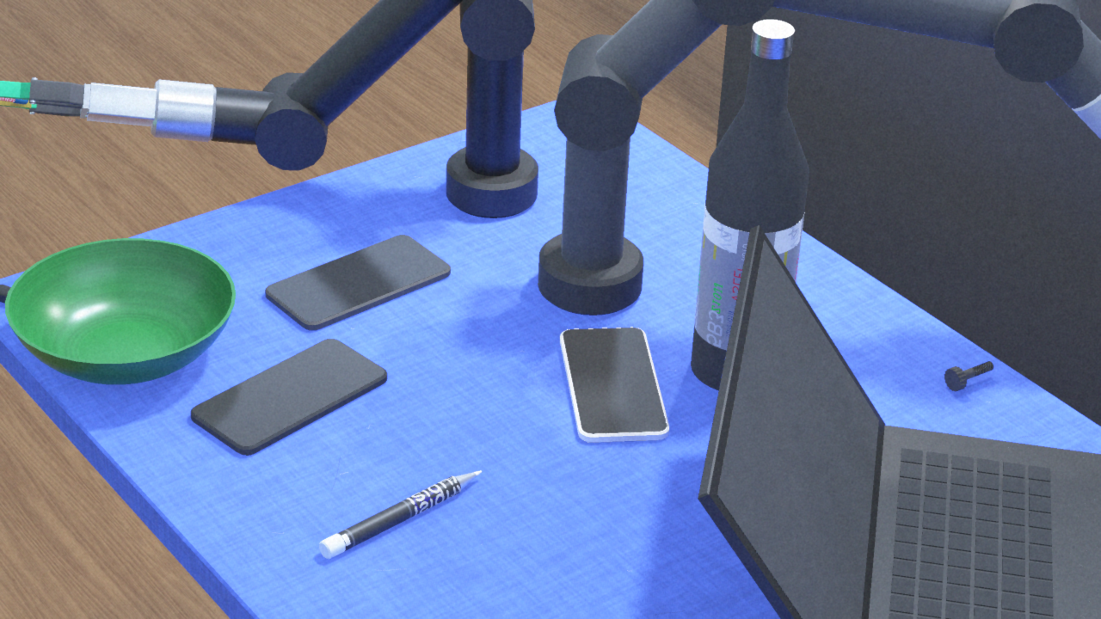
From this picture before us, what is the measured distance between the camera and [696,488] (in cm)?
162.7

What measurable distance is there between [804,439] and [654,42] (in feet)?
1.158

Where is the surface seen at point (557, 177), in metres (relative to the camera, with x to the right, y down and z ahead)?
(0.007, -0.120, 1.999)

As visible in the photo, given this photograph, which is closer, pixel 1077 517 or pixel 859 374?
pixel 1077 517

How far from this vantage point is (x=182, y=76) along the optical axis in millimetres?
3563

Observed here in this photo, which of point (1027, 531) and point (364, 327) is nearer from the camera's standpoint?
point (1027, 531)

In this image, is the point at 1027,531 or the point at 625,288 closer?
the point at 1027,531

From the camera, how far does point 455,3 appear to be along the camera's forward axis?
184.9cm

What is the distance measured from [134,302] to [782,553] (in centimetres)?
63.8

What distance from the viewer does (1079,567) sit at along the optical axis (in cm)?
155.0

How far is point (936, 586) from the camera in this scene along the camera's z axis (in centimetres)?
152.5

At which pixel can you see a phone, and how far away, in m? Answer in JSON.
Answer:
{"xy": [288, 396], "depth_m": 1.689}

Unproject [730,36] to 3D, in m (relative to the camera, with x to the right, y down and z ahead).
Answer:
(0.184, -0.279, 2.238)

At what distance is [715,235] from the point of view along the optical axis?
166.4cm

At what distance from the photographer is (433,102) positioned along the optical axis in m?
3.520

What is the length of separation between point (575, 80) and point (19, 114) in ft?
6.360

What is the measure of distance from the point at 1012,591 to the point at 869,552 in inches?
4.02

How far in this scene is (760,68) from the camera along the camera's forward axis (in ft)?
5.239

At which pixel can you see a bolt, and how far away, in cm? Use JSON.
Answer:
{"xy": [961, 376], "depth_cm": 173.2}
